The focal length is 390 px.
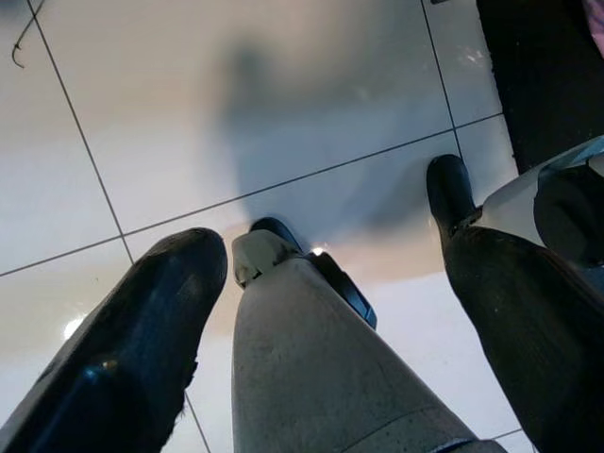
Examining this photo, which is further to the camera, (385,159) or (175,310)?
(385,159)

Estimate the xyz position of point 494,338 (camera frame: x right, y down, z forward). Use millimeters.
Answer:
(40, 24, 81)

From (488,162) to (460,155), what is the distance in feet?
0.166

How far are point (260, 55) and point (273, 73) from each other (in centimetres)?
3.2

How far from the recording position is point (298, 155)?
60.0 cm

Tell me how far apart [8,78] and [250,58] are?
0.352 meters

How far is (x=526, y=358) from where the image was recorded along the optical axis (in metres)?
0.071

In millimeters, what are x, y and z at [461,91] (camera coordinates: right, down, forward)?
(249, -218, 616)

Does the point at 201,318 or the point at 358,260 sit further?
the point at 358,260

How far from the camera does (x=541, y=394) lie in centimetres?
6.8

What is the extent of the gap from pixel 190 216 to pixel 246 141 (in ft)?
0.490

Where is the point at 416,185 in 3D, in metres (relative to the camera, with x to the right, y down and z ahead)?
(0.184, -0.068, 0.641)

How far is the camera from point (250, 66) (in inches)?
22.81

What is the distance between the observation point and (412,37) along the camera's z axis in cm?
59.8

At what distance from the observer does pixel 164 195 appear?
23.31 inches

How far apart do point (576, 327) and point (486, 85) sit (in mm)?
659

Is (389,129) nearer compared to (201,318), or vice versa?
(201,318)

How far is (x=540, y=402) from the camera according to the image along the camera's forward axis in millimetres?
68

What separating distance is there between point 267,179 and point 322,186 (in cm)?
9.1

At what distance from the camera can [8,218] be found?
0.580 metres

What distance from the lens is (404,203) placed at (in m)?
0.641
